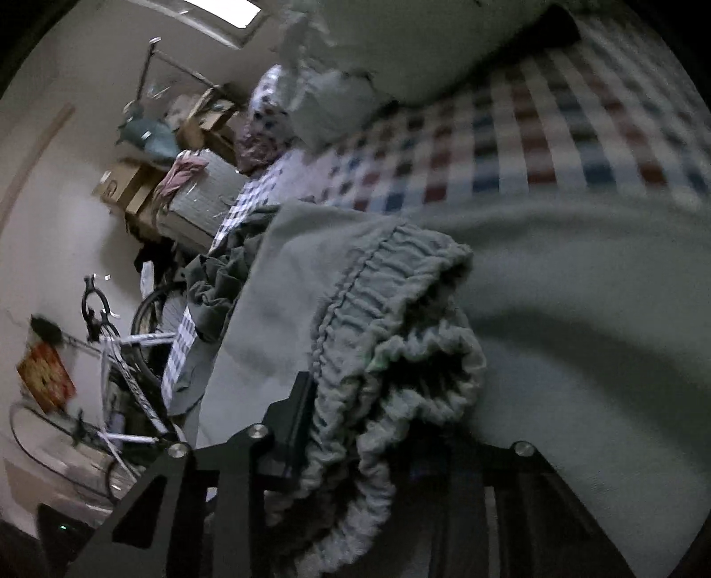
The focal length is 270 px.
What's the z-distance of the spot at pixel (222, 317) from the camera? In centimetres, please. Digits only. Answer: 35.3
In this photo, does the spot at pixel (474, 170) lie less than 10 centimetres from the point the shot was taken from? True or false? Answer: False.
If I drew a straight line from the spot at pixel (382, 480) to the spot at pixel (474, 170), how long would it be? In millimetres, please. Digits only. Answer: 230
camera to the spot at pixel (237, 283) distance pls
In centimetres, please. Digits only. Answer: 36.4
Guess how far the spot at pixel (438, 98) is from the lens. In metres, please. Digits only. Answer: 0.270
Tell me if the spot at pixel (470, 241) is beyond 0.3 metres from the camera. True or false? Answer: False.
